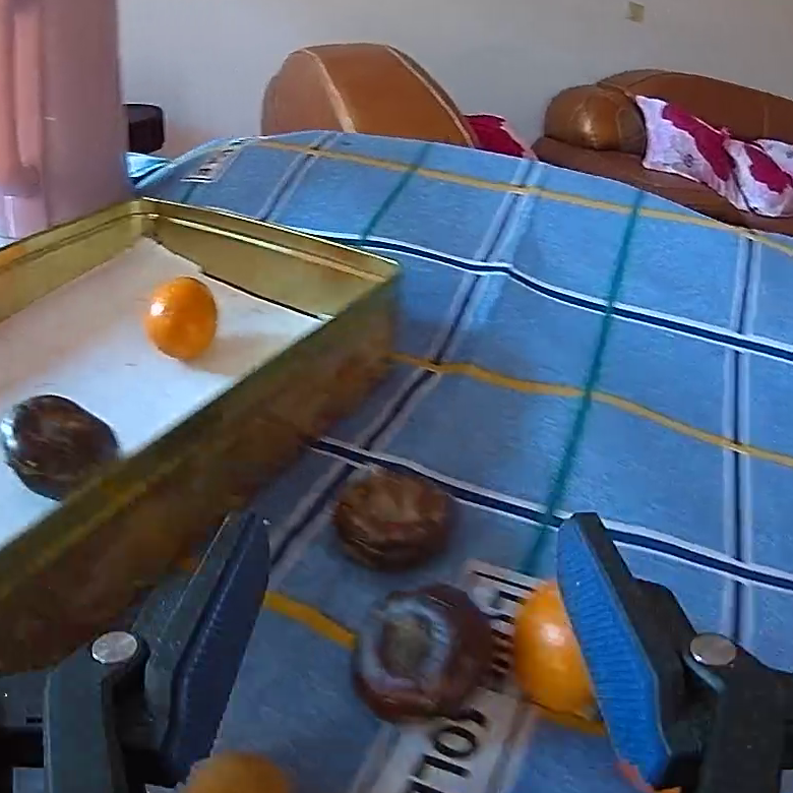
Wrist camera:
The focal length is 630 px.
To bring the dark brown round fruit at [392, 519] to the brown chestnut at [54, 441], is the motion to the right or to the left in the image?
Left.
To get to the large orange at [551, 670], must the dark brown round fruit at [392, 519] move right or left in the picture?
Right.
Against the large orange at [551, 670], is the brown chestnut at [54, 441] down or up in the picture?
Up.
